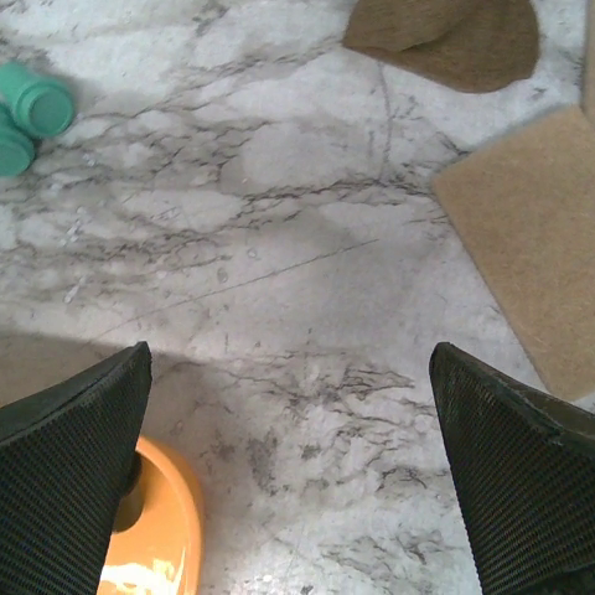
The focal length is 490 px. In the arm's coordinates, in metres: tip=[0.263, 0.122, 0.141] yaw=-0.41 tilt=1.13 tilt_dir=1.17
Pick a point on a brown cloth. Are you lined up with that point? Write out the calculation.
Brown cloth: at (475, 46)
Spot straight below the gripper: (294, 389)
Gap right in the image ~ 0.108 m
Gap up in the image ~ 0.195 m
Image right, in the arm's axes = (cos(yaw), sin(yaw)) = (cos(-0.41), sin(-0.41)) = (0.917, -0.399)
Image up, in the arm's axes = (-sin(yaw), cos(yaw)) = (0.399, 0.917)
Move = gap right * image right + gap up * image up = 0.108 * (0.917, -0.399) + 0.195 * (0.399, 0.917) = (0.177, 0.136) m
New position = tip + move = (0.263, 0.122) + (0.177, 0.136) = (0.440, 0.258) m
Length of the move = sqrt(0.177**2 + 0.136**2) = 0.223 m
Lined up (within 0.02 m)? 0.223 >= 0.02, so no
